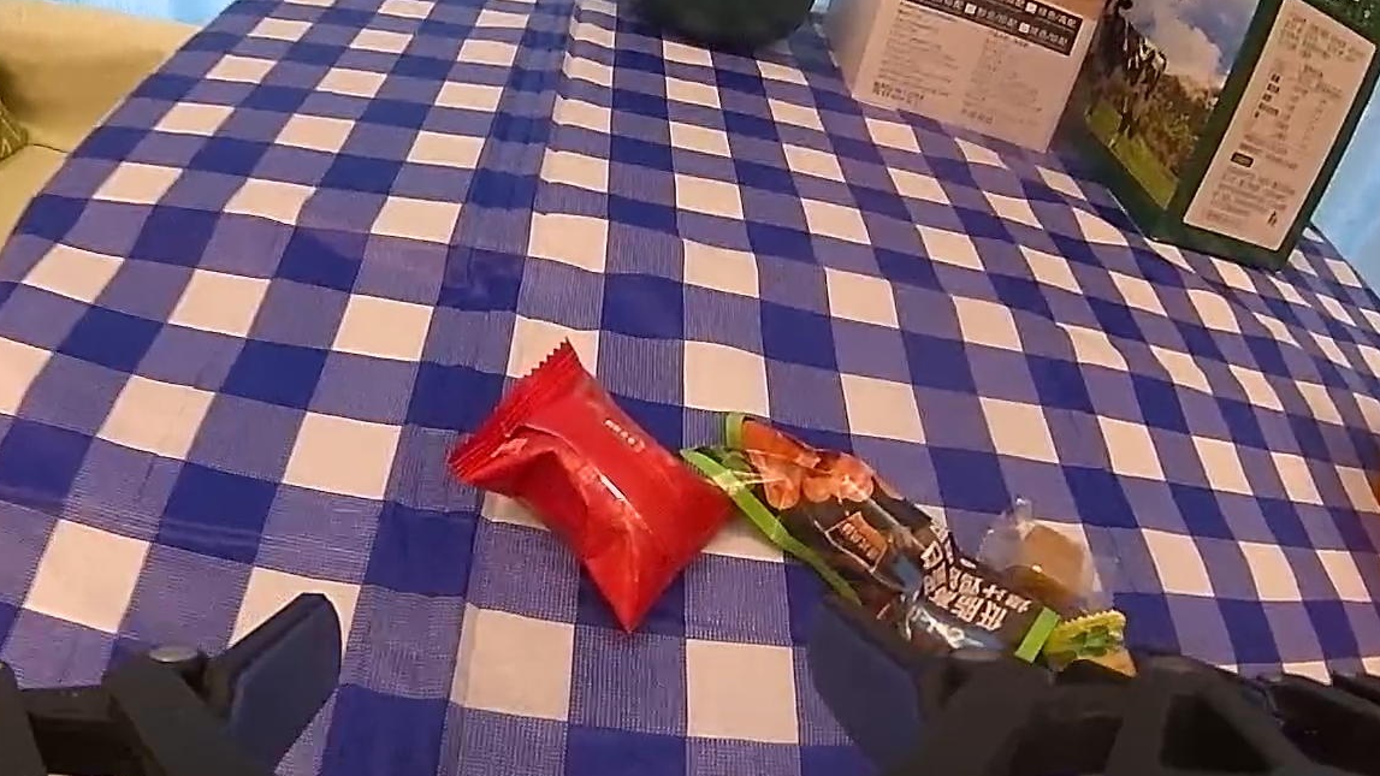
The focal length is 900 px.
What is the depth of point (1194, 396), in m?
0.329
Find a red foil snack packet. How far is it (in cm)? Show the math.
Pixel: (557, 446)
Edge pixels: (503, 401), (680, 570)
Span in pixels = sqrt((680 - 503)**2 + (570 - 401)**2) = 245 px
Actual span ~ 6.2 cm
Distance from the camera = focal length * actual span / span in pixels = 900 * 6.2 / 245 = 22.8 cm
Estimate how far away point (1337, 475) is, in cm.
31.3
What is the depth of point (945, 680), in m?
0.098
